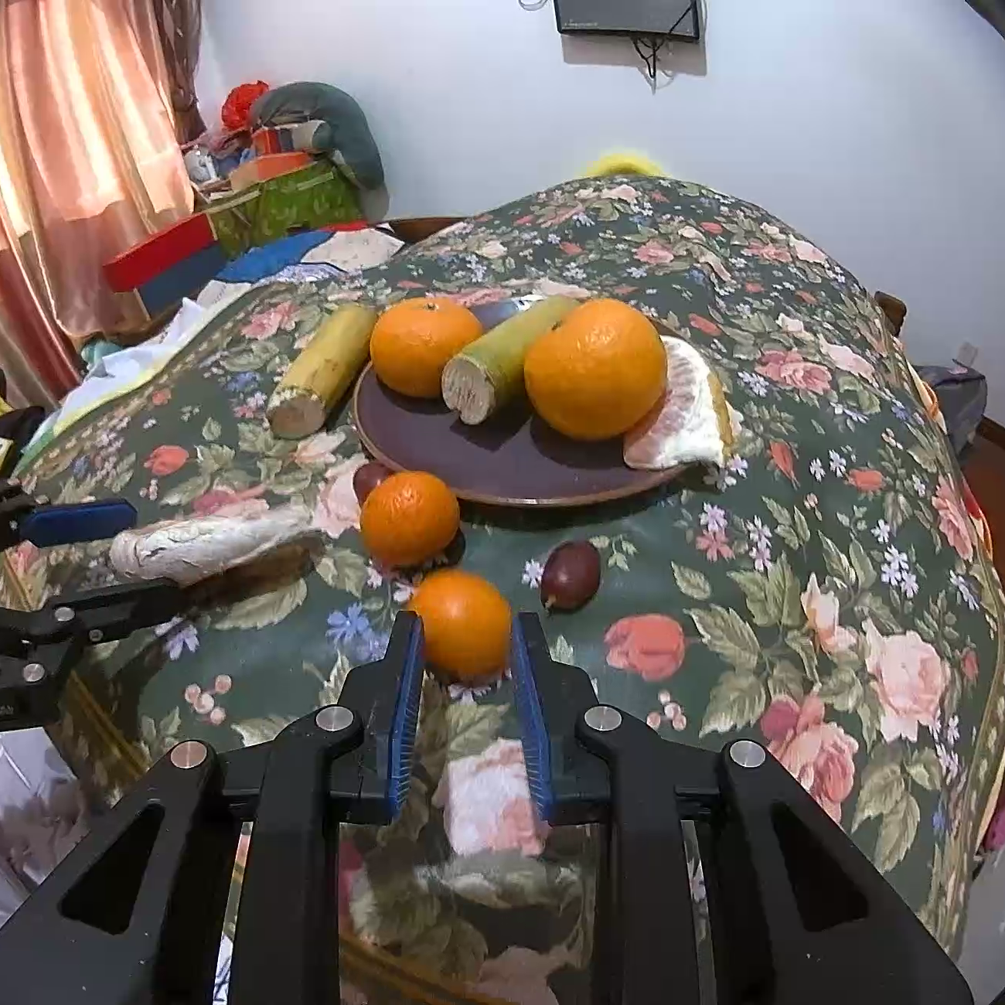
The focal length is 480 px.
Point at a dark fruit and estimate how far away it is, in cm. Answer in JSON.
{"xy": [572, 570], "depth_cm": 15.7}
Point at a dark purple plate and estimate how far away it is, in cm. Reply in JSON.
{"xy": [507, 458], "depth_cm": 22.0}
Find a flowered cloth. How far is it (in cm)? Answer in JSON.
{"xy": [808, 598], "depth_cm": 16.3}
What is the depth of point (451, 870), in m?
0.101
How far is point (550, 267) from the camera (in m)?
0.429
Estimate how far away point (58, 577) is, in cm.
18.6
